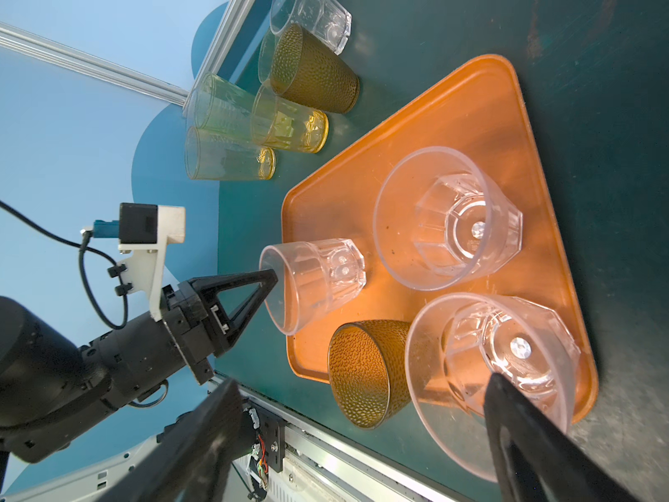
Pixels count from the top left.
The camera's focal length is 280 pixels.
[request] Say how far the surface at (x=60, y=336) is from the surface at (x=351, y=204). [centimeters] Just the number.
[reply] 28.1
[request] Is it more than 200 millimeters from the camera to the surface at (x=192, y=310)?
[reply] yes
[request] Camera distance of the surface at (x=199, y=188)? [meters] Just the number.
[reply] 0.819
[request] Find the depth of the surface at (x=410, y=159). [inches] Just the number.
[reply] 7.1
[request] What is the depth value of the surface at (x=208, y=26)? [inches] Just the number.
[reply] 24.9
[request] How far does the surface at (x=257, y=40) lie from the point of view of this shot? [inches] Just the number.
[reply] 25.5
